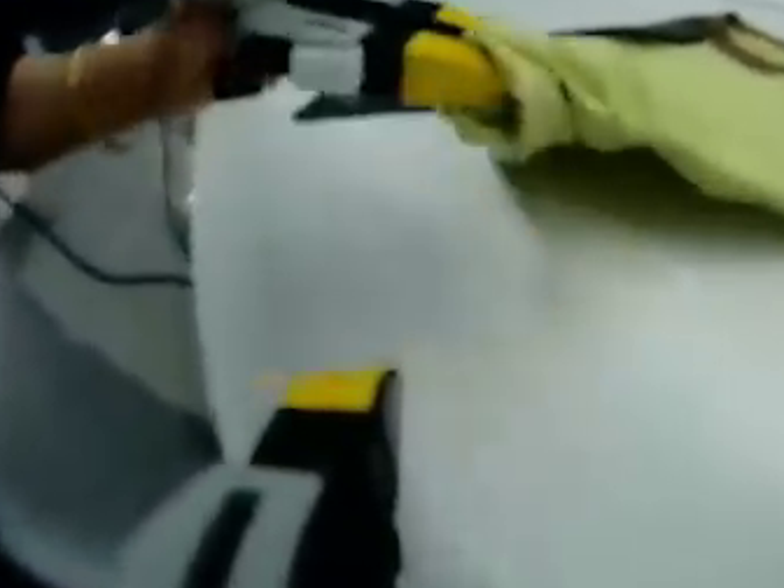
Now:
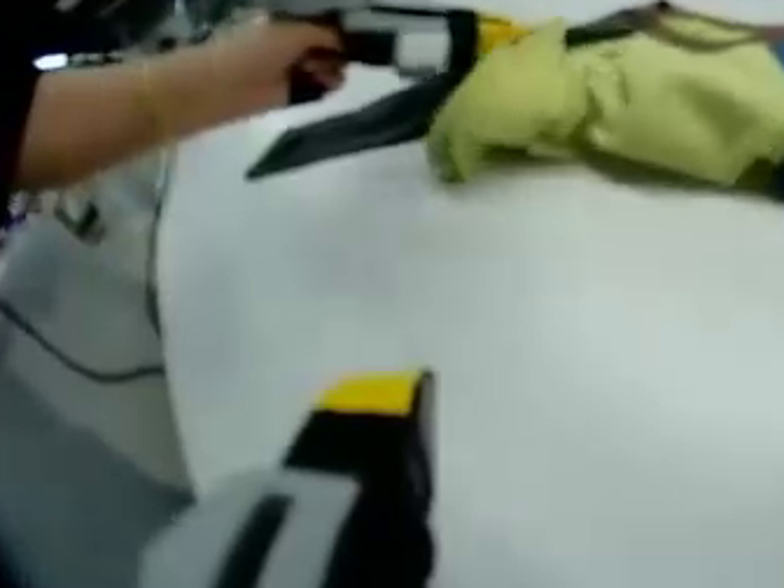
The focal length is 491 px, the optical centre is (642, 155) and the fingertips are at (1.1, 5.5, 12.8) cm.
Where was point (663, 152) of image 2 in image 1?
[721, 172]
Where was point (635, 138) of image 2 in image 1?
[694, 153]
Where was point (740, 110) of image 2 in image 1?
out of view
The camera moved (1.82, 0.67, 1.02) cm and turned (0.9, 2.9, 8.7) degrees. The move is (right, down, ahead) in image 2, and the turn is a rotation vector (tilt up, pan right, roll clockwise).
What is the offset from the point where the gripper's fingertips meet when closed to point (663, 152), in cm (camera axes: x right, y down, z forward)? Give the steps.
Same point in image 1: (721, 172)
Lens distortion: small
Without the rotation = (721, 172) rotated by (-0.9, -2.9, -8.7) degrees = (698, 169)
Shift in x = 698 − 663 = 35 px
Pixels from centre = 698 − 642 = 56 px
Depth = (focal length × move right − pixels from centre × move ahead) ÷ shift = (491 × 1.82 − 56 × 1.02) ÷ 35 = (893.62 − 57.12) ÷ 35 = 836.5 ÷ 35 = 23.9 cm
Right of the camera = (x − centre x) × depth ÷ focal length = (663 − 642) × 23.9 ÷ 491 = 1.0 cm
Down from the camera = (y − centre y) × depth ÷ focal length = (152 − 155) × 23.9 ÷ 491 = -0.1 cm
Offset = (right, down, depth) − fingertips = (1.0, -0.1, 23.9) − (1.1, 5.5, 12.8) = (-0.1, -5.6, 11.1) cm
Between the fingers? no
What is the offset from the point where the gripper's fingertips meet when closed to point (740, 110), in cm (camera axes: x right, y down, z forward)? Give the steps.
Same point in image 1: out of view, so can't triangulate
Depth ≈ 22.2 cm
Right of the camera = (x − centre x) × depth ÷ focal length = (740 − 642) × 22.2 ÷ 491 = 4.4 cm
Down from the camera = (y − centre y) × depth ÷ focal length = (110 − 155) × 22.2 ÷ 491 = -2.0 cm
Offset = (right, down, depth) − fingertips = (4.4, -2.0, 22.2) − (1.1, 5.5, 12.8) = (3.3, -7.5, 9.4) cm
Between the fingers? no
